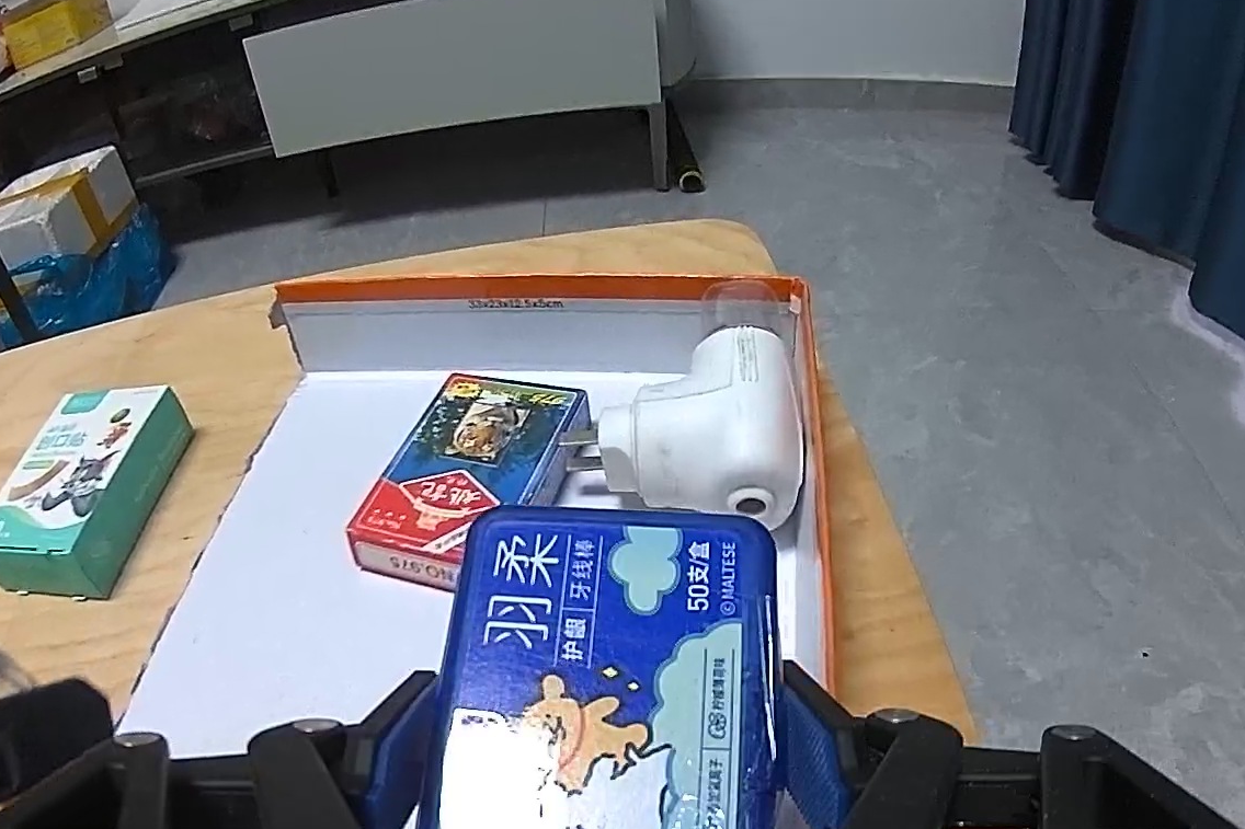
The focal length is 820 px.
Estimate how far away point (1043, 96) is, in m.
1.220
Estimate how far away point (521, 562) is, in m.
0.134
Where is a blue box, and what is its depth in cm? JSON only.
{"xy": [602, 766], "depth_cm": 11.5}
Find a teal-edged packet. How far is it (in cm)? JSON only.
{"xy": [59, 529], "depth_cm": 27.1}
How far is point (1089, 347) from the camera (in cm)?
93.2
